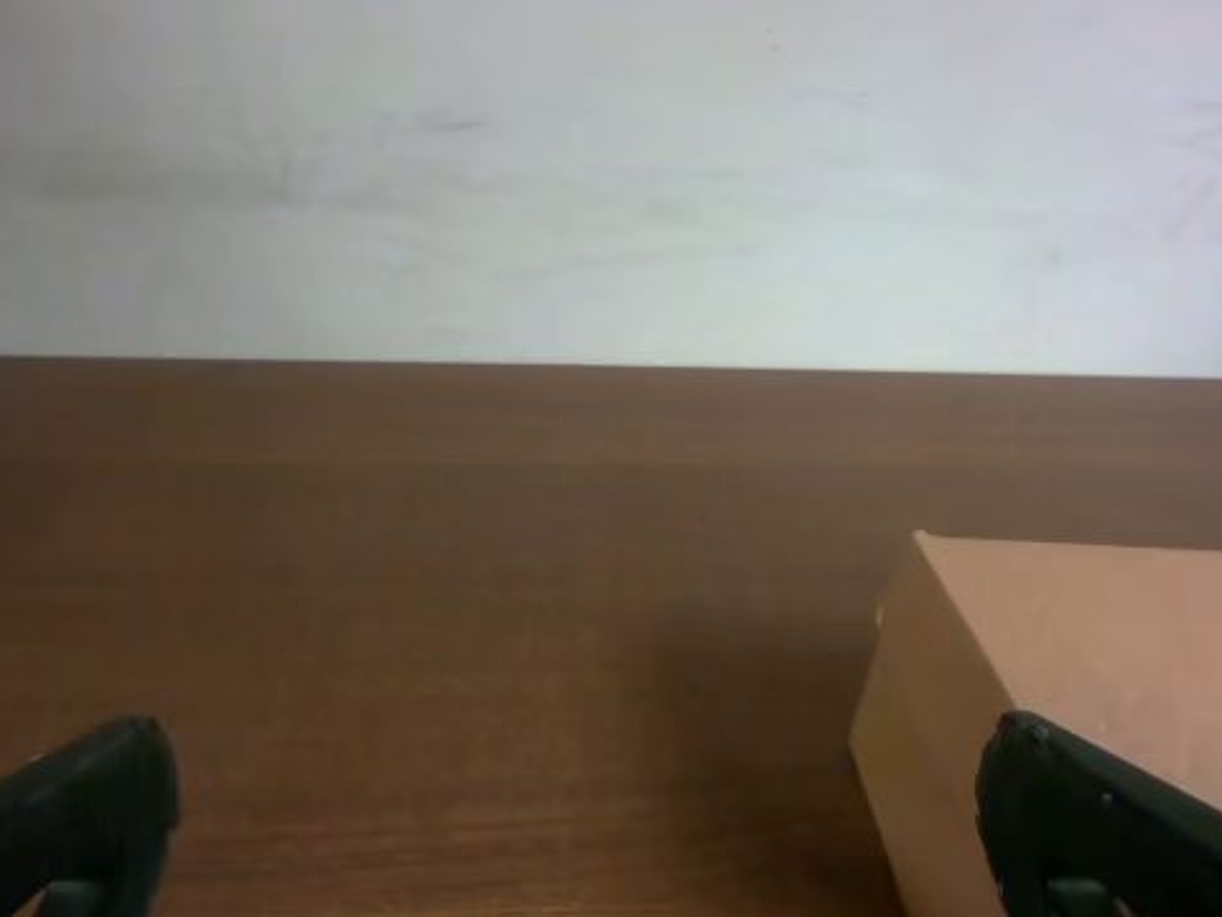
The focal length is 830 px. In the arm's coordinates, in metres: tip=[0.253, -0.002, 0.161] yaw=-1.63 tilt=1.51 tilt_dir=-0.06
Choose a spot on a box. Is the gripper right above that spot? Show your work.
Box: pixel (1207, 661)
Where the gripper would land: below the picture
Offset right in the picture ≈ 0.180 m
Offset up in the picture ≈ 0.108 m
Picture right, in the arm's axes = (cos(yaw), sin(yaw)) = (cos(-1.63), sin(-1.63)) = (-0.059, -0.998)
Picture up, in the arm's axes = (-sin(yaw), cos(yaw)) = (0.998, -0.059)
Move = offset right · picture right + offset up · picture up = 0.180 · (-0.059, -0.998) + 0.108 · (0.998, -0.059) = (0.097, -0.186) m
Target = tip + move = (0.253, -0.002) + (0.097, -0.186) = (0.350, -0.188) m
Distance to move = √(0.097² + (-0.186)²) = 0.210 m
Lined up (within 0.02 m)? 0.210 ≥ 0.02, so no
